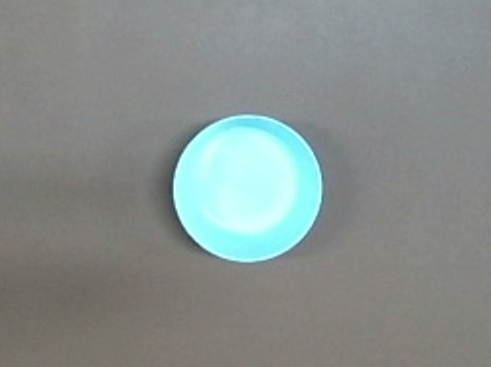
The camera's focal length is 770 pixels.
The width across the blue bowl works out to 12.4 cm.
